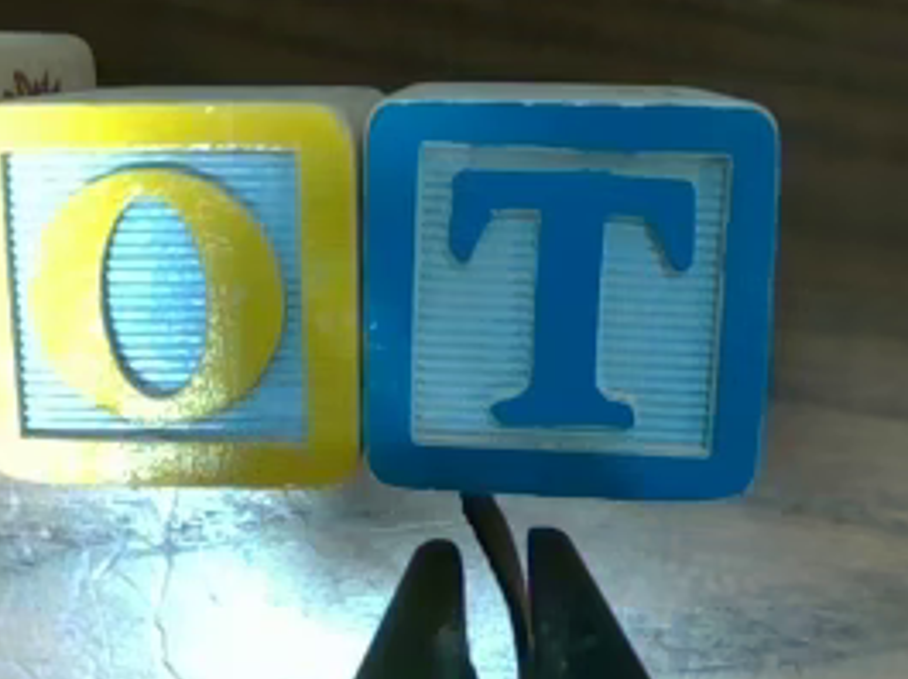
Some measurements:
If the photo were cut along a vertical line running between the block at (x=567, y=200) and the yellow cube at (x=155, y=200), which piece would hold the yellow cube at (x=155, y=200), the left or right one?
left
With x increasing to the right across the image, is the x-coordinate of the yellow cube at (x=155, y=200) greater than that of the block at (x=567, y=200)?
no
